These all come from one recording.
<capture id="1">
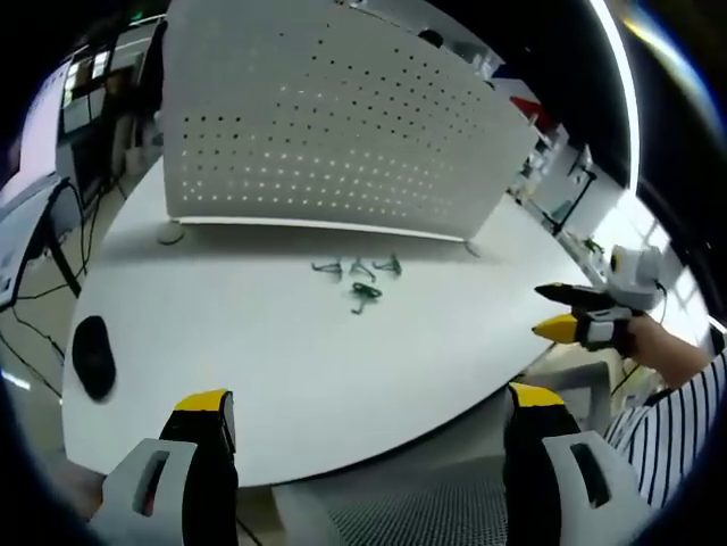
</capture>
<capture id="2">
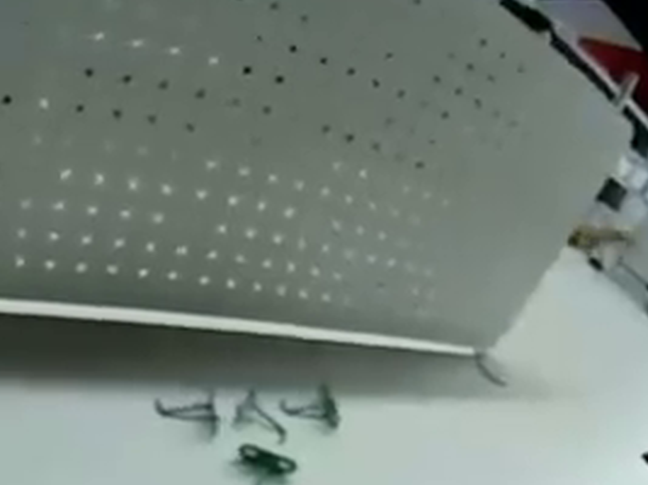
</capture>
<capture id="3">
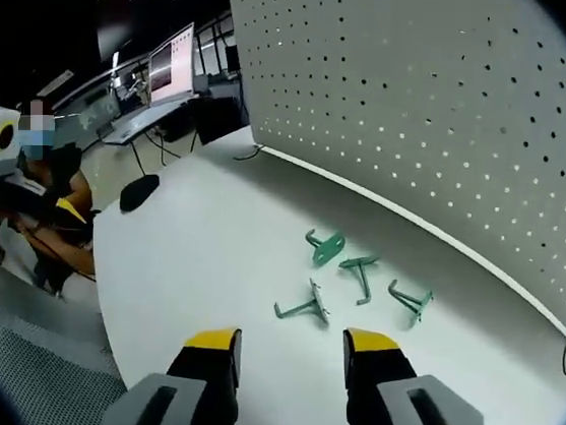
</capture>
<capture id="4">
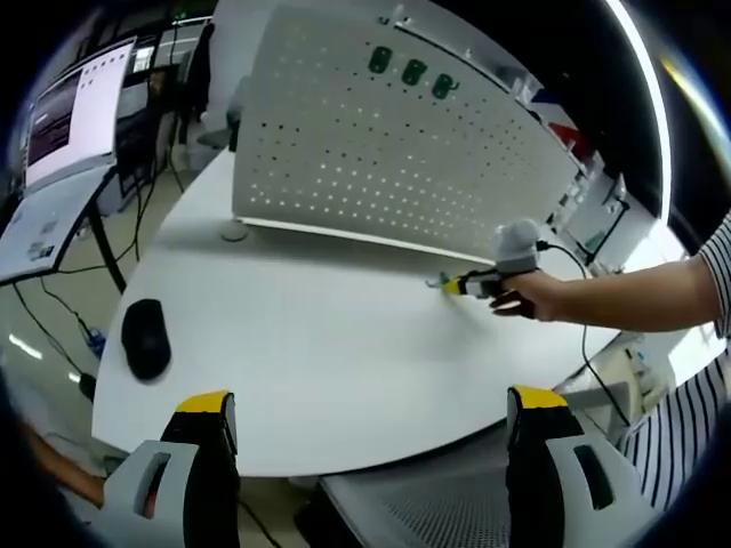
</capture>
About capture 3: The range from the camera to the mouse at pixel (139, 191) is 34.7 cm.
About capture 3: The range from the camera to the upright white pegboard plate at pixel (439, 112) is 14.8 cm.
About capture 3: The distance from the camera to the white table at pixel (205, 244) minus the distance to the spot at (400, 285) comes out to 7.2 cm.
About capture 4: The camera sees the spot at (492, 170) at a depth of 39.5 cm.
